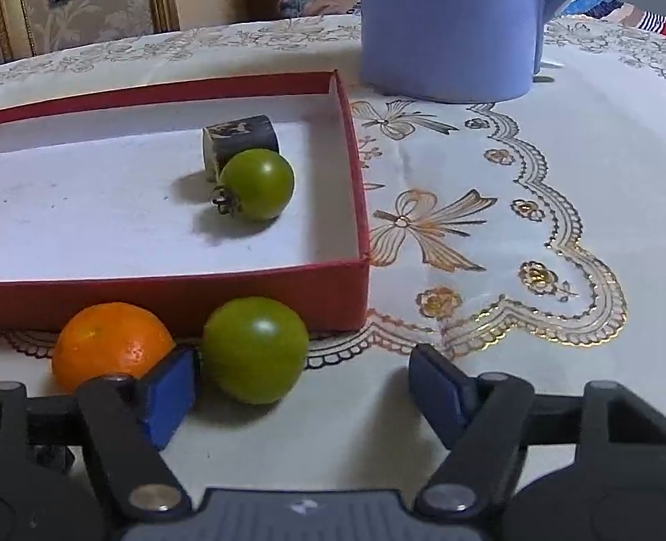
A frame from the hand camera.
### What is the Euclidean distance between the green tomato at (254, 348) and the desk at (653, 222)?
about 215 mm

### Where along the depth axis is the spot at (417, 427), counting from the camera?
about 151 mm

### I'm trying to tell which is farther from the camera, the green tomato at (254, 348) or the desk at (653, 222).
the desk

